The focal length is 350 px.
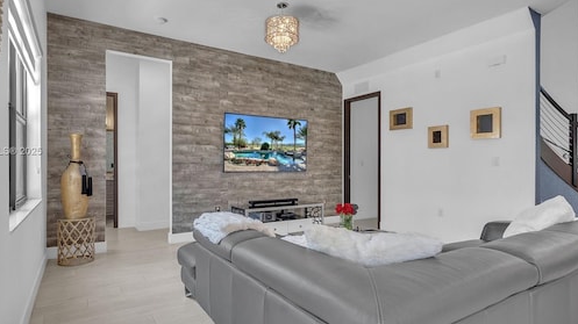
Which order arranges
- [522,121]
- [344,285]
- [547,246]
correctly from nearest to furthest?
[344,285], [547,246], [522,121]

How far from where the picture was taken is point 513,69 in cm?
439

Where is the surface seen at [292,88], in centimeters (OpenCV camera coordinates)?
(4, -129, 612)

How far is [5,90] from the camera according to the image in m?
1.71

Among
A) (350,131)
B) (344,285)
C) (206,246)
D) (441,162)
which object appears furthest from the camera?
(350,131)

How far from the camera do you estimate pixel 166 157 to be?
6059mm

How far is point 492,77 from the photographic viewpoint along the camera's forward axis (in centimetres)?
460

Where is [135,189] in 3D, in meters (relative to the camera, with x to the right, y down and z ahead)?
(-2.71, 0.49, 5.96)

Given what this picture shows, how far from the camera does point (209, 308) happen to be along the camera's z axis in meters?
2.30

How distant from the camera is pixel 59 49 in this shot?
3941 millimetres

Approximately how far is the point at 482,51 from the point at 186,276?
4523 millimetres

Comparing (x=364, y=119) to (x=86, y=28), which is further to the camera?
(x=364, y=119)

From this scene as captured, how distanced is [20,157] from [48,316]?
134 centimetres

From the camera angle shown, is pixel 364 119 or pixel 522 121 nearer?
pixel 522 121

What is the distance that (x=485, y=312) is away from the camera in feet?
4.54

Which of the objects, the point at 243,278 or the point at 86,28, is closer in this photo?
the point at 243,278

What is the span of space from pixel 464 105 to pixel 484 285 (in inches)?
161

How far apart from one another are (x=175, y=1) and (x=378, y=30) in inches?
102

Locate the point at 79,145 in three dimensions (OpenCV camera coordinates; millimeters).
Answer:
(-2410, -187, 3834)

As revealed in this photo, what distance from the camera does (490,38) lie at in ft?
15.0

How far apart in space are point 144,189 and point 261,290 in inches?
190

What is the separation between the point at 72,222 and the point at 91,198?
56 centimetres

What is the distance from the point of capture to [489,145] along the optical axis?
15.2 feet
